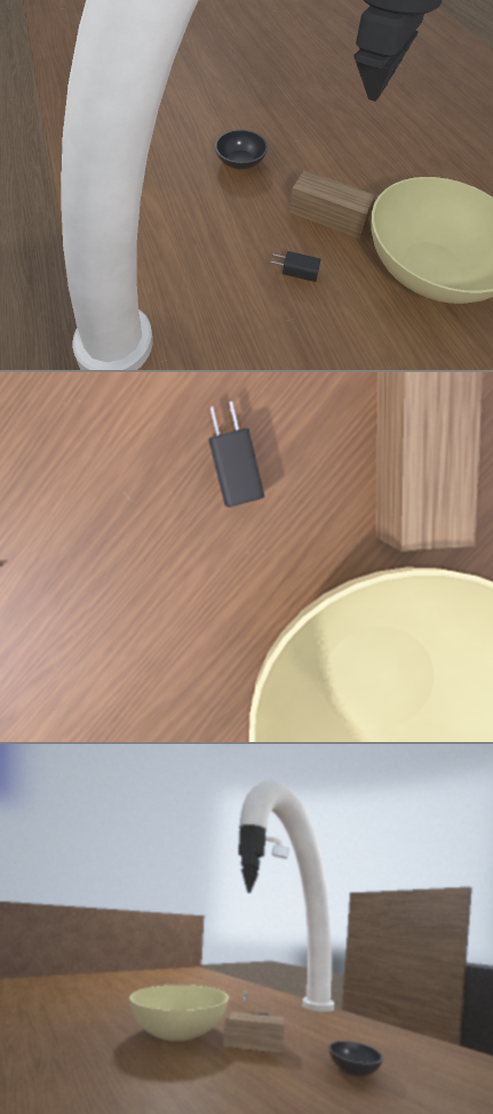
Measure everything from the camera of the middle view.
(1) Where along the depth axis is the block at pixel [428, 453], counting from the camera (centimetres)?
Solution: ~34.6 cm
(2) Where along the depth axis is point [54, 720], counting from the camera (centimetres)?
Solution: ~42.0 cm
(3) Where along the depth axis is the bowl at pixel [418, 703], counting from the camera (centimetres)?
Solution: ~43.4 cm
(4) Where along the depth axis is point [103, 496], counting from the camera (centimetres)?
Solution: ~38.8 cm
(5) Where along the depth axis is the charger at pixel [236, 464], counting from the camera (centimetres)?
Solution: ~36.7 cm
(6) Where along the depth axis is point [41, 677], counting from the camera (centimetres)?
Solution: ~41.2 cm
